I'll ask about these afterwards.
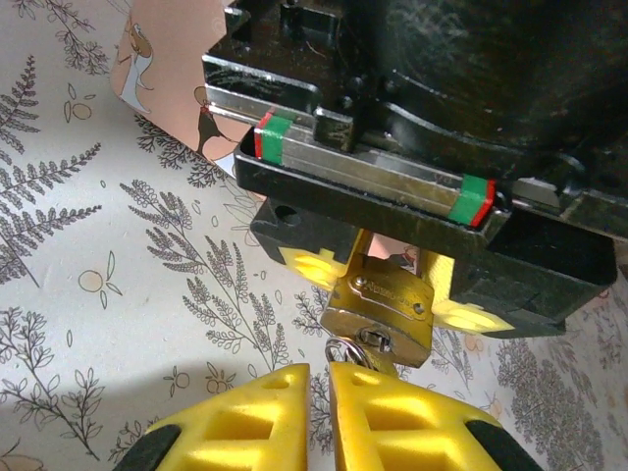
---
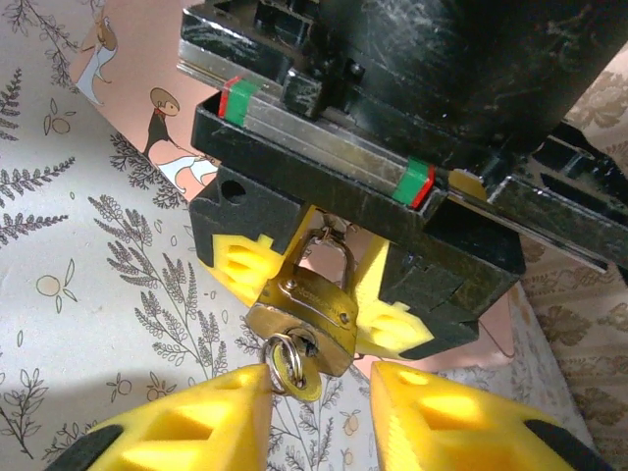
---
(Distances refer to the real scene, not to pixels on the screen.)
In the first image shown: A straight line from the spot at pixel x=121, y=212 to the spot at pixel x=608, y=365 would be forty-seven centimetres long.
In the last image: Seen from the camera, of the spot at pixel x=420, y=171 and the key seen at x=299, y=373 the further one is the key seen at x=299, y=373.
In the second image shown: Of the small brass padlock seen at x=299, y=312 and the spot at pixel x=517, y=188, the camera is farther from the small brass padlock seen at x=299, y=312.
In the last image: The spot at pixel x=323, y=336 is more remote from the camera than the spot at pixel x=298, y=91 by three centimetres.
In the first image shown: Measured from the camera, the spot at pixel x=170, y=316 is sixteen centimetres away.
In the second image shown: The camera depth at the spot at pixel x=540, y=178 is six centimetres.
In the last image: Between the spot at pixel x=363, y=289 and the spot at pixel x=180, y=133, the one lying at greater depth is the spot at pixel x=180, y=133.
